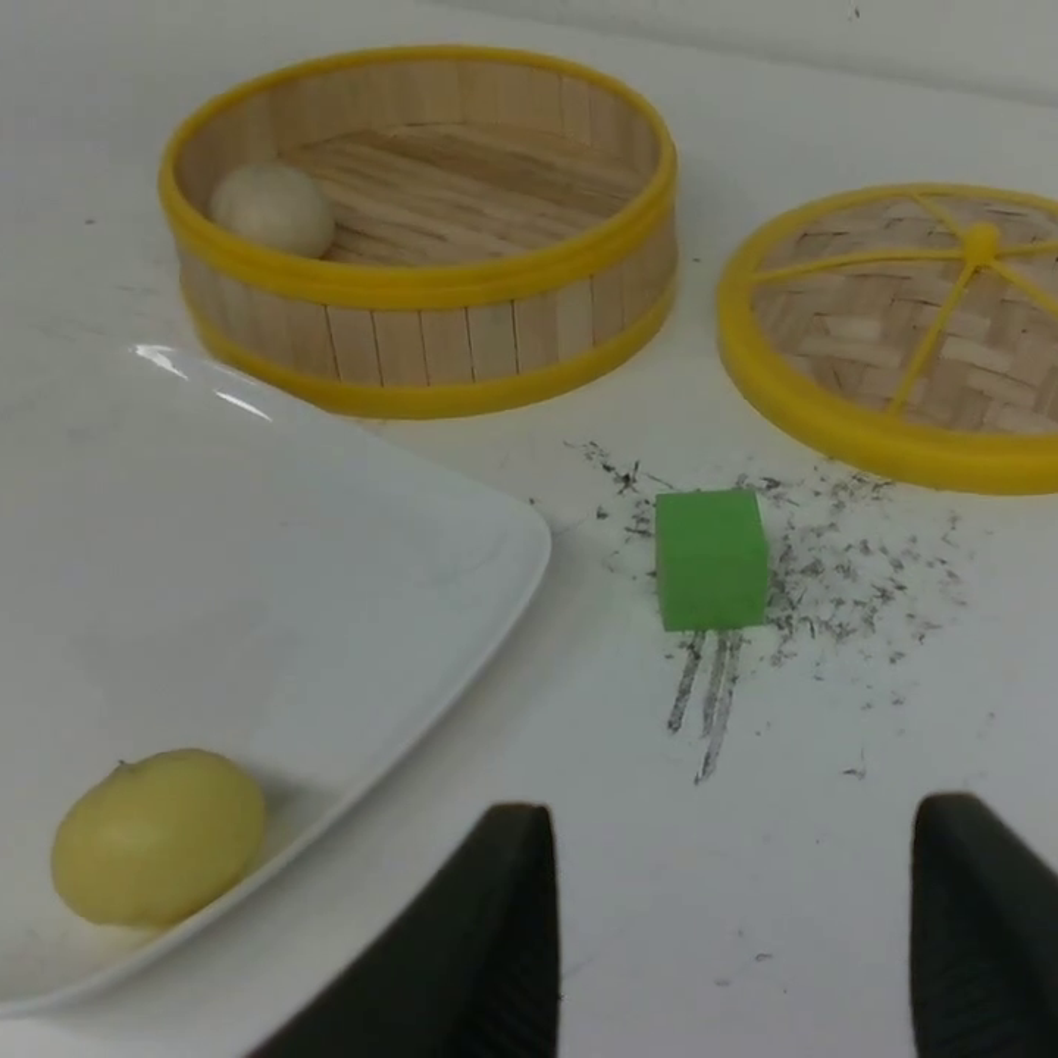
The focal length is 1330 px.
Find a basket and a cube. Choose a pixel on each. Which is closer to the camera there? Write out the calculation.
Basket: pixel (490, 159), depth ≈ 65.1 cm
Cube: pixel (711, 538), depth ≈ 44.2 cm
Compare the depths: 44.2 < 65.1
Answer: cube
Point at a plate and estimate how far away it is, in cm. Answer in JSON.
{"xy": [175, 567], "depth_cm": 46.7}
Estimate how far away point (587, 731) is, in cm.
42.3
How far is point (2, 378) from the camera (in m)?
0.557
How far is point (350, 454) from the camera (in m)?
0.504
